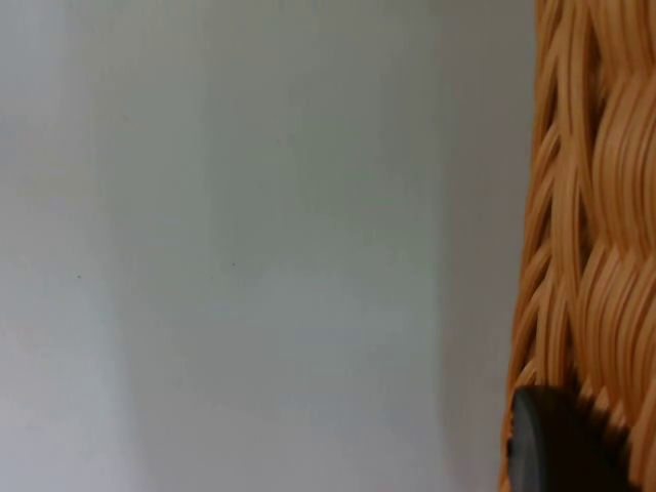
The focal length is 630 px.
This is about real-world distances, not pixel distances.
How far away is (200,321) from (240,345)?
0.67 inches

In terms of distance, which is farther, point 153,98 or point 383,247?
point 383,247

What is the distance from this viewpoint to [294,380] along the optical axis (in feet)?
0.75

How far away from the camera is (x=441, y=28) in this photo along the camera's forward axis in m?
0.23

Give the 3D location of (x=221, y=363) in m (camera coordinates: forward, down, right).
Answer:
(0.216, 0.036, -0.038)

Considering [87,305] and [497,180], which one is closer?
[87,305]

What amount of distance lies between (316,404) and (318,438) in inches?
0.53

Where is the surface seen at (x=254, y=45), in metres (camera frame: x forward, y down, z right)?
(0.204, -0.068, -0.025)

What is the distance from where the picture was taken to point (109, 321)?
199 millimetres

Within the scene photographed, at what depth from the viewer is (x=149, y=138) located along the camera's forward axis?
0.20 meters

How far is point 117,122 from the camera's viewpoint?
0.627 feet

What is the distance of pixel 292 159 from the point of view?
0.21 metres

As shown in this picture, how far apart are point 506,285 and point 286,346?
98 mm

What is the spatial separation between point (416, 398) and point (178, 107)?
14.2 cm

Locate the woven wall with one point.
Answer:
(595,226)

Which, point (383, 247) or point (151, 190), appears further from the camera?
point (383, 247)

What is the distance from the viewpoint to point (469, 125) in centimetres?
24.2

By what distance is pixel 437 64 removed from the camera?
0.23 m
